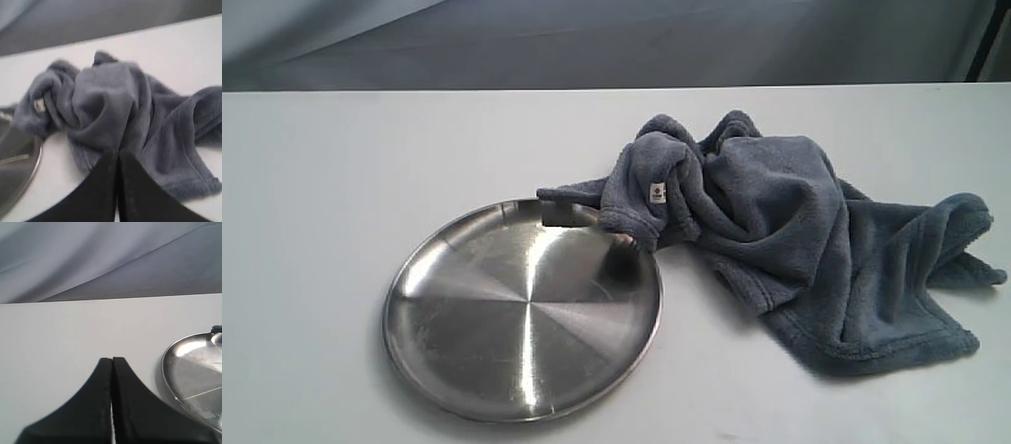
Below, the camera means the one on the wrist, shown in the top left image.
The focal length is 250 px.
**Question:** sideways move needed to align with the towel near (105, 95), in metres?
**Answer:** Left by 0.013 m.

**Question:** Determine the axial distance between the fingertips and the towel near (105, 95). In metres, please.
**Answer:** 0.254 m.

